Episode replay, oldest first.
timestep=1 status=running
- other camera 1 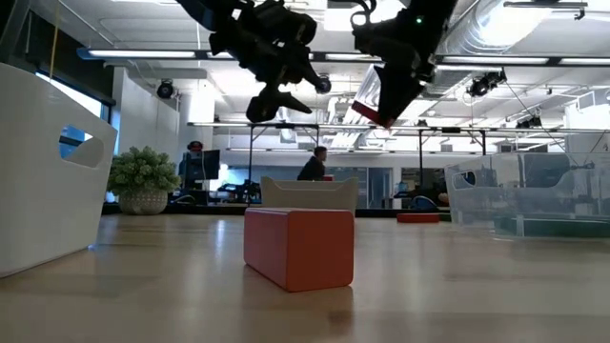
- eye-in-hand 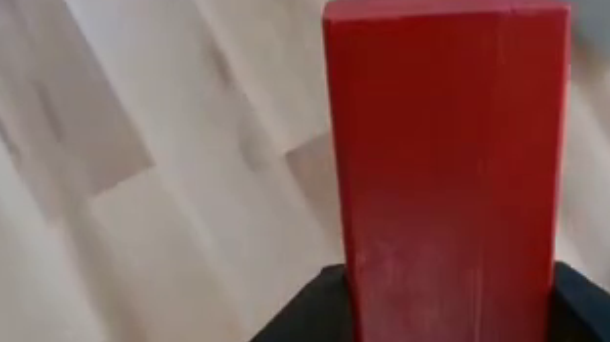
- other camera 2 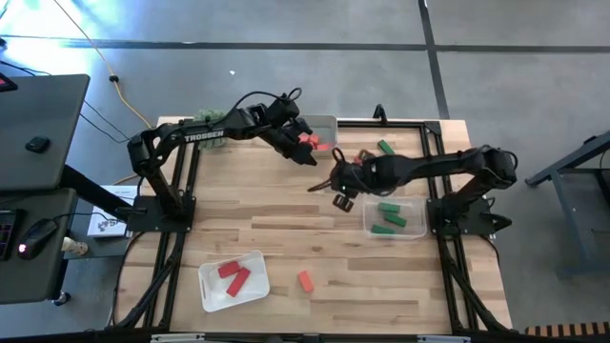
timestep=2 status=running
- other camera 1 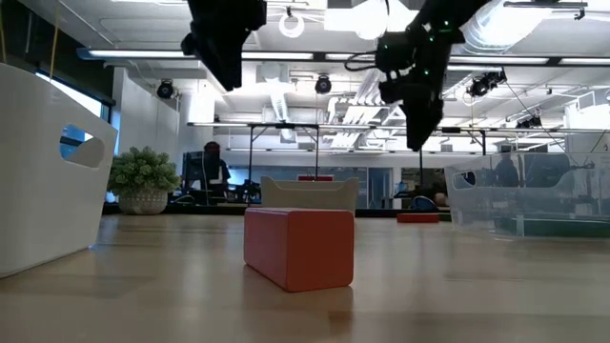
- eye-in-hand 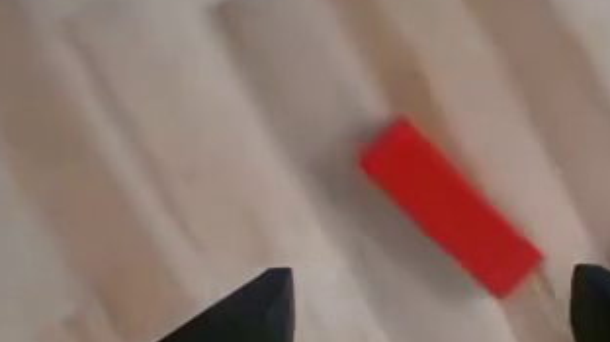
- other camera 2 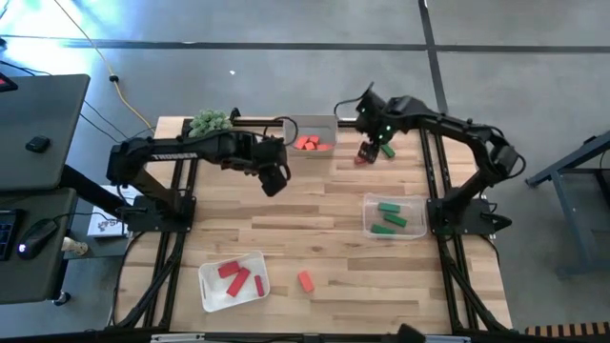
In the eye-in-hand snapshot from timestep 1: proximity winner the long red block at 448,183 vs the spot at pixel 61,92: The long red block at 448,183.
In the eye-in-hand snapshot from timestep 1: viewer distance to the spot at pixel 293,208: 10.4 inches.
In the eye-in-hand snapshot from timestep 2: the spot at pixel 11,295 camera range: 10.4 inches.
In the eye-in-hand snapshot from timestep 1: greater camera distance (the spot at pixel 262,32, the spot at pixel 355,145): The spot at pixel 262,32.
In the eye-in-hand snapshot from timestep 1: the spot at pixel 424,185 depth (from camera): 3.2 inches.
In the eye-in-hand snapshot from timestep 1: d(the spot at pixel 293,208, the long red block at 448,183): 7.2 inches.
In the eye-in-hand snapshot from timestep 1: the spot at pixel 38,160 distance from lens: 10.0 inches.
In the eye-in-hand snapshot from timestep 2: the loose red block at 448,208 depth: 8.9 inches.
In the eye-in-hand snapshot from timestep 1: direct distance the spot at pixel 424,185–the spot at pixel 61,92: 8.2 inches.
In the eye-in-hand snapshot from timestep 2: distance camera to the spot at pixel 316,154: 9.9 inches.
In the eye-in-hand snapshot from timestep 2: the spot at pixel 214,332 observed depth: 3.2 inches.
